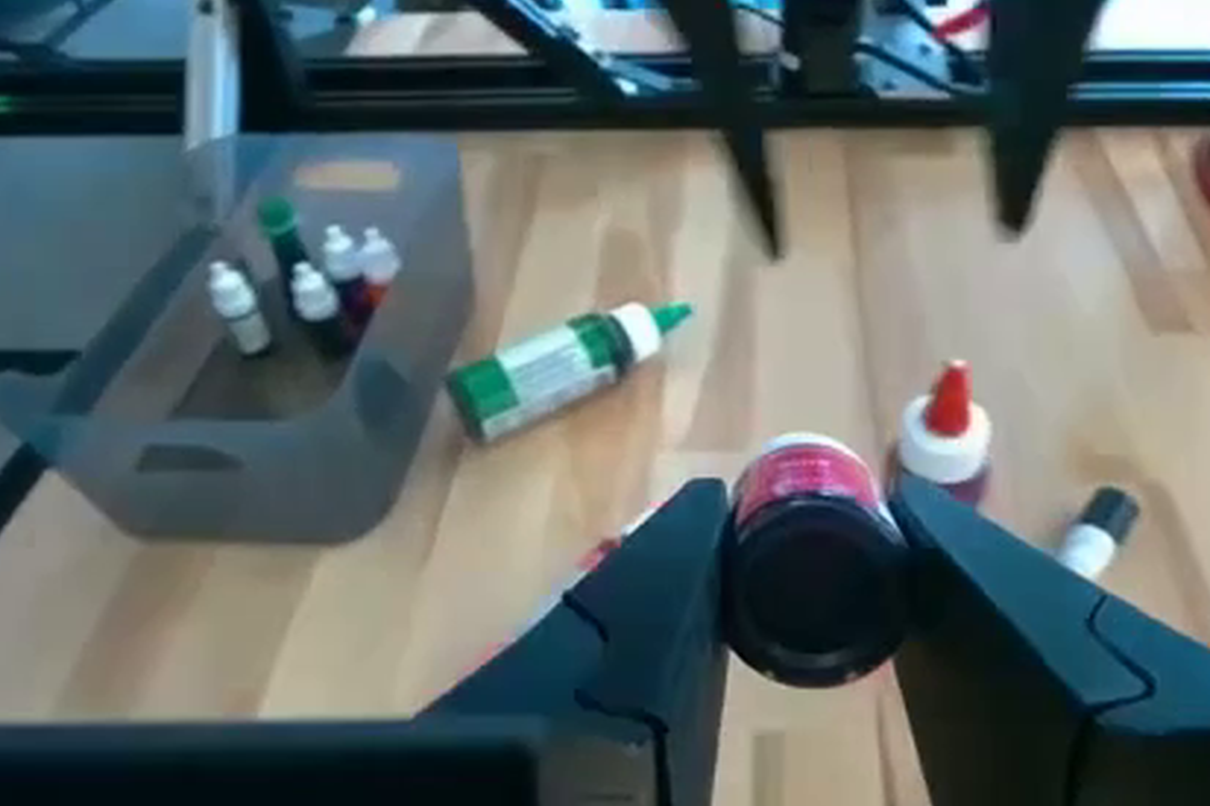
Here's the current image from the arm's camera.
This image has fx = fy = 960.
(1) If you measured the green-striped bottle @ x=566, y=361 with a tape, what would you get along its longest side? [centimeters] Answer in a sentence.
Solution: From one end to the other, the green-striped bottle @ x=566, y=361 is roughly 12cm.
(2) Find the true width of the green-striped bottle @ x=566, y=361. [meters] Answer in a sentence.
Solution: Edge to edge, the green-striped bottle @ x=566, y=361 spans 0.03m.
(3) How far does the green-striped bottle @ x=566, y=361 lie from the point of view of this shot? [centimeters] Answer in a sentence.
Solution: The green-striped bottle @ x=566, y=361 sits 43cm from the camera.
